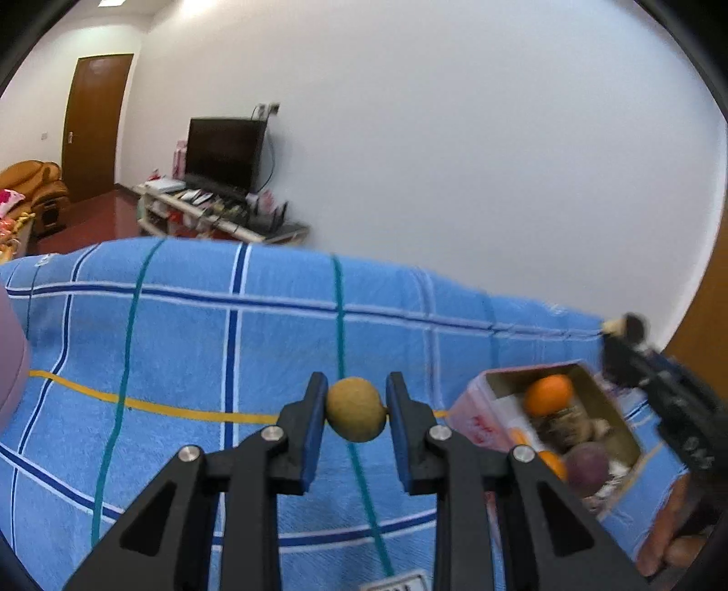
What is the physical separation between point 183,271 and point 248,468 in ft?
0.559

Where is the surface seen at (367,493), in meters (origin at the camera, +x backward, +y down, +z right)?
(-0.140, 0.108, 0.007)

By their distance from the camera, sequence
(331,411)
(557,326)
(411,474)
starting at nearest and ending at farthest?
(411,474) < (331,411) < (557,326)

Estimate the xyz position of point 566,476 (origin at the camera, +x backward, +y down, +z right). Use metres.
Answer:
(-0.142, 0.131, 0.166)

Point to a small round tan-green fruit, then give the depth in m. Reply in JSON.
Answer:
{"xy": [356, 409], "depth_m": 0.100}

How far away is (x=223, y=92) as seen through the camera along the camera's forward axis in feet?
4.353

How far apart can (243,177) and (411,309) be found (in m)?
1.528

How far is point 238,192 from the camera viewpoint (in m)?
1.403

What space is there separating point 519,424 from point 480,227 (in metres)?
1.075

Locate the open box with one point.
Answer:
(602,398)

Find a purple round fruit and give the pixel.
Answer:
(587, 464)

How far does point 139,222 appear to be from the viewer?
1.710m

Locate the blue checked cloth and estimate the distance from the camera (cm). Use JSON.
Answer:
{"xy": [182, 346], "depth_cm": 16.0}

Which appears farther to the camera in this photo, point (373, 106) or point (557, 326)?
point (373, 106)

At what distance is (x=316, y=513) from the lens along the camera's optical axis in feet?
0.403

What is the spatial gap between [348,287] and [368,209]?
1171mm

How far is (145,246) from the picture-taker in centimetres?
17.9

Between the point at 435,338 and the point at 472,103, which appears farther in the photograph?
the point at 472,103

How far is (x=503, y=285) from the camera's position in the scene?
113.9 centimetres

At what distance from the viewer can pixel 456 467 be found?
0.202 ft

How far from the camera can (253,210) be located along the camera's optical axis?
1311mm
